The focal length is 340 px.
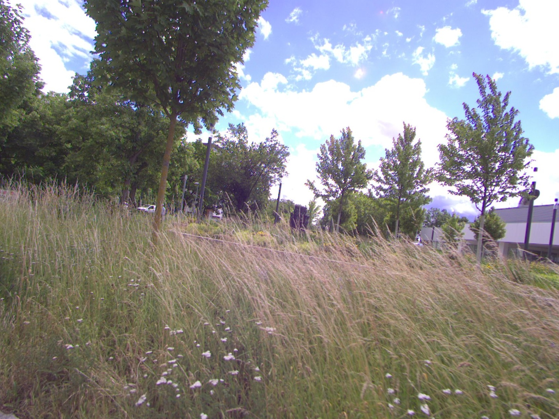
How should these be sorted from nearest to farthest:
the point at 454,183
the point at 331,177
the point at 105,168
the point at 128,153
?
the point at 454,183 < the point at 331,177 < the point at 128,153 < the point at 105,168

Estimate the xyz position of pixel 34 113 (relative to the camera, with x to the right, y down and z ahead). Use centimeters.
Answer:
(-1769, -668, 2522)

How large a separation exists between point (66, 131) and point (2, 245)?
1740 centimetres

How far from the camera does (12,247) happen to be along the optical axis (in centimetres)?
414

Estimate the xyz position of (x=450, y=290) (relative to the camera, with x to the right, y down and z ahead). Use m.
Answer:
(1.52, 0.70, 3.05)

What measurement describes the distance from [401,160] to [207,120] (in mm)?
13894

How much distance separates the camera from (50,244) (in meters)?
5.24

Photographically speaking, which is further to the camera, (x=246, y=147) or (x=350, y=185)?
(x=246, y=147)

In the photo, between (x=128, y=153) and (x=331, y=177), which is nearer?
(x=331, y=177)

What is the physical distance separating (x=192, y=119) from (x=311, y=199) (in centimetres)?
4626

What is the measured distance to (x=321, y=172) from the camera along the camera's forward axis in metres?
18.9

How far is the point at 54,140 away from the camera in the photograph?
2655cm

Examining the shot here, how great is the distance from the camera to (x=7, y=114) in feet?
35.6

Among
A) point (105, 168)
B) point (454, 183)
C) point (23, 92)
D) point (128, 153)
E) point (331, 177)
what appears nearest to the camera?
point (23, 92)

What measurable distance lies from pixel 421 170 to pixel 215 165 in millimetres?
21290

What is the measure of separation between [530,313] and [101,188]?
3490cm

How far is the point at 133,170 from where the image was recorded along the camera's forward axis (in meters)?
20.9

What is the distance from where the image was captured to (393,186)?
769 inches

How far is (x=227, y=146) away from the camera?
35.7 meters

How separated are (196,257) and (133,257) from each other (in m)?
1.68

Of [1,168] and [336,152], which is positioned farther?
[1,168]

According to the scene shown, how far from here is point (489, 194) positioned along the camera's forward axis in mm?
11634

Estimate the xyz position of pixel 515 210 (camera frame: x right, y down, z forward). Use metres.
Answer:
(37.24, 0.10, 54.33)
